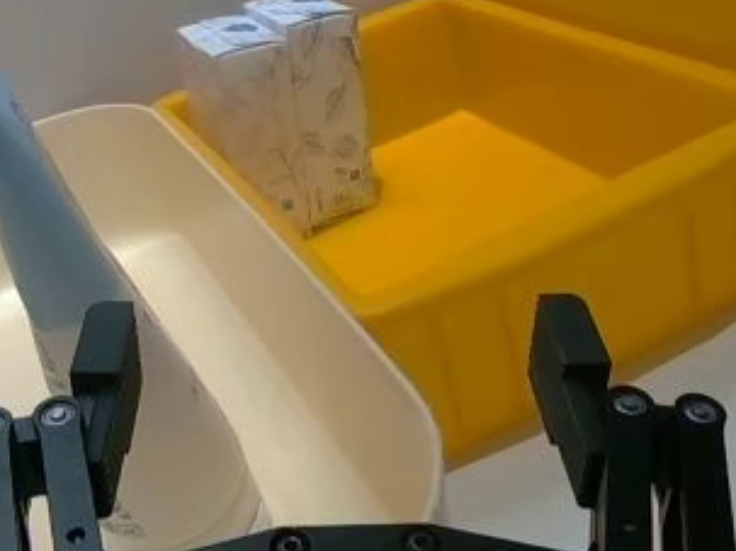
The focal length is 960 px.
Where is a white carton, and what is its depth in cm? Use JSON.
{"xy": [234, 57], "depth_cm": 40.7}
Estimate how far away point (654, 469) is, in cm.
15.1
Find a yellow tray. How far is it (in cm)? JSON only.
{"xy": [552, 154], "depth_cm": 46.7}
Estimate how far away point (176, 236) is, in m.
0.466
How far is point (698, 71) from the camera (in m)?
0.354
